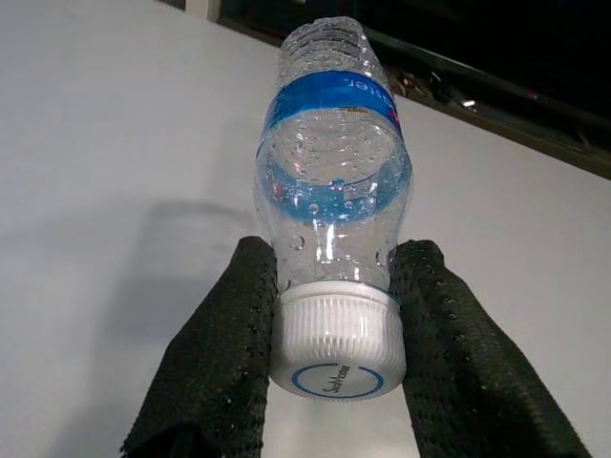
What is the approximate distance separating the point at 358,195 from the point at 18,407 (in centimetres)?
13.1

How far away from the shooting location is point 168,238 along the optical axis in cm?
20.1

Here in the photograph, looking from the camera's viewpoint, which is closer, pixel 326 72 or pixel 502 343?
pixel 502 343

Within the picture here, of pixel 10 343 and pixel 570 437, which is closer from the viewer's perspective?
pixel 570 437

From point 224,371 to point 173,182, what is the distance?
7.77 inches

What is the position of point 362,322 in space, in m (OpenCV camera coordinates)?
(0.011, 0.019, 0.076)

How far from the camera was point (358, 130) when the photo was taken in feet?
0.371

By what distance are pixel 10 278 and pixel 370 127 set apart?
0.157 meters

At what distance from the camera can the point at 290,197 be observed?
10.3 centimetres

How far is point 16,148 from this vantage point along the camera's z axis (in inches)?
8.65

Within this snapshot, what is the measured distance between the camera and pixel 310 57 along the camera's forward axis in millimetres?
147

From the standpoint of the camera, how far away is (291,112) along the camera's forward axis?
0.388 ft

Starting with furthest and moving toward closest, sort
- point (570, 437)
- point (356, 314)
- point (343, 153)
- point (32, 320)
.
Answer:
point (32, 320) → point (343, 153) → point (356, 314) → point (570, 437)

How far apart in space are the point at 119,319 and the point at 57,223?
6.5 centimetres

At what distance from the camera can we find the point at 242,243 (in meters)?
0.097

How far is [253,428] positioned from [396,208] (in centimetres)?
6.7

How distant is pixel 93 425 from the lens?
0.422ft

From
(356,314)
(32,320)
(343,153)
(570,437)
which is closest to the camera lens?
(570,437)

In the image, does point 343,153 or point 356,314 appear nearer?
point 356,314

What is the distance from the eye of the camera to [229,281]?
0.075 m

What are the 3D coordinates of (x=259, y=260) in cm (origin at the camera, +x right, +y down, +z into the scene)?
(-1.1, 0.8, 8.6)

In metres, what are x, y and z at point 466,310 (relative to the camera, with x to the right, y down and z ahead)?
(0.028, 0.015, 0.068)

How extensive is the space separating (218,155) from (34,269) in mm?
141
